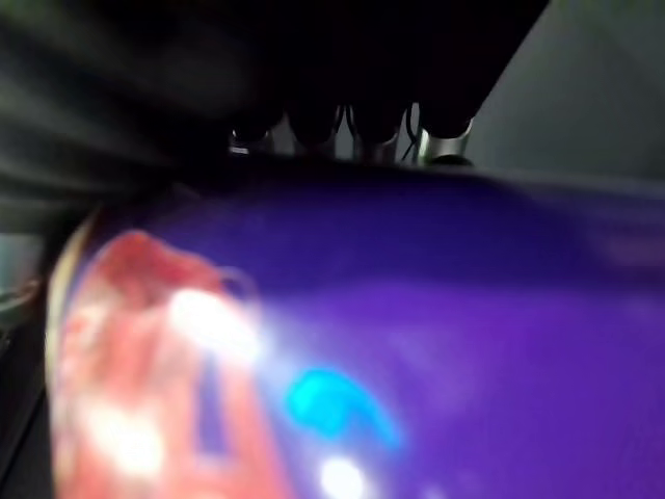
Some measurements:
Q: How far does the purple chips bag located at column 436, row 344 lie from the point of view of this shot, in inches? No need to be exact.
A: 2 in.
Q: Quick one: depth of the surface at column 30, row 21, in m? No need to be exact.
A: 0.04 m.
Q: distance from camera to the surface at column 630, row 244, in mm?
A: 67 mm.
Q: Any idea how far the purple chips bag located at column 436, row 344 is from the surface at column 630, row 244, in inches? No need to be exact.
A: 2 in.
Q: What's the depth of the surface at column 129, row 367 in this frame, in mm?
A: 66 mm.
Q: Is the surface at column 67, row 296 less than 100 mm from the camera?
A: Yes.
